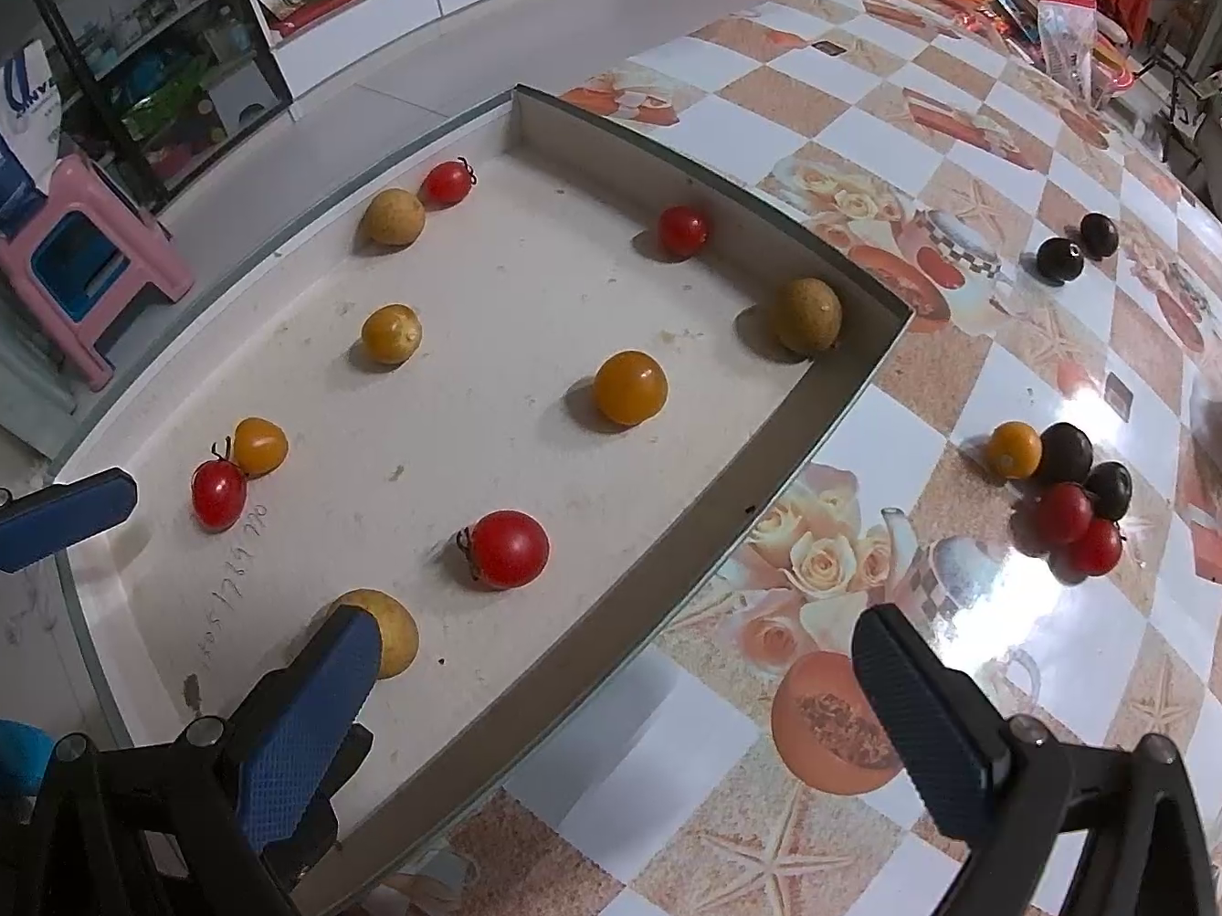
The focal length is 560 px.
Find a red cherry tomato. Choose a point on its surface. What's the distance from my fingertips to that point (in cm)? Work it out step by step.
Where the fingertips would meet: at (619, 606), depth ≈ 12.9 cm
Red cherry tomato: at (509, 546), depth ≈ 14.9 cm
Forward = object depth - fingertip depth = 14.9 - 12.9 = 2.0 cm
Right of the fingertips ≈ -3.0 cm
Down from the fingertips ≈ -1.1 cm
Total distance = sqrt(forward^2 + right^2 + down^2) = sqrt(2.0^2 + (-3.0)^2 + (-1.1)^2) = 3.8 cm
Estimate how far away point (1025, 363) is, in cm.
20.0
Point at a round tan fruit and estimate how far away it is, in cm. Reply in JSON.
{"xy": [397, 628], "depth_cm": 14.0}
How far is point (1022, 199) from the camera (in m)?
0.248
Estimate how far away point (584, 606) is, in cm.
16.1
